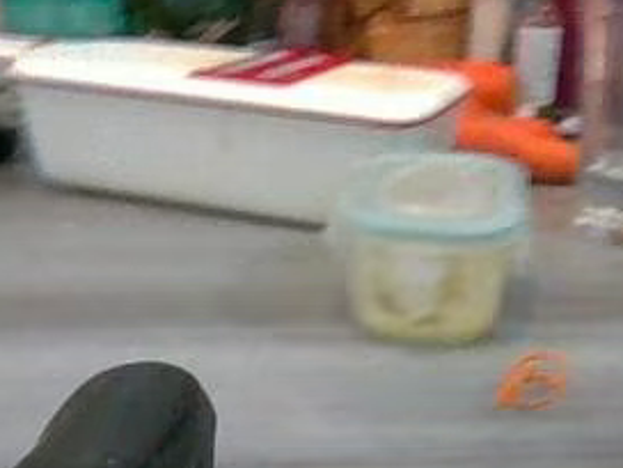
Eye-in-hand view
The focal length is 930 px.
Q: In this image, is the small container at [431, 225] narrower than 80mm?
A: yes
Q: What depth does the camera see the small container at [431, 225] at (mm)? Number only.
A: 290
